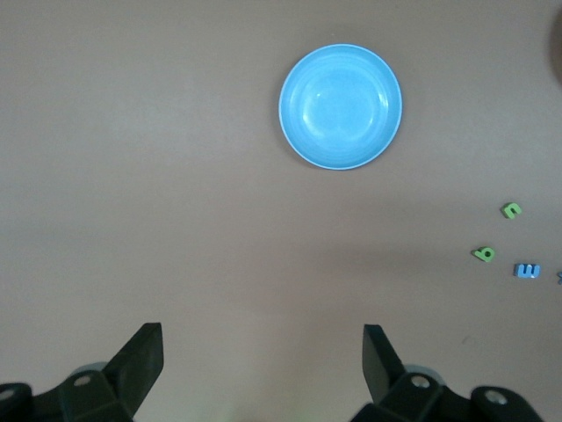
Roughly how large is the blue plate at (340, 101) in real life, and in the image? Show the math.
Actual size ≈ 20.0 cm
Edge pixels: (340, 44), (340, 169)
Size in pixels = 169 - 44 = 125 px
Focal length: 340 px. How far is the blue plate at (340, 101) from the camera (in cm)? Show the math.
Depth = focal length * actual size / size in pixels = 340 * 20.0 / 125 = 54.4 cm
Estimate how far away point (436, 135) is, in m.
0.579
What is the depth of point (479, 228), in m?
0.603
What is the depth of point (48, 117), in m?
0.596
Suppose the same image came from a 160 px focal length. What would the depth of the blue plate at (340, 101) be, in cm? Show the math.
Depth = focal length * actual size / size in pixels = 160 * 20.0 / 125 = 25.6 cm
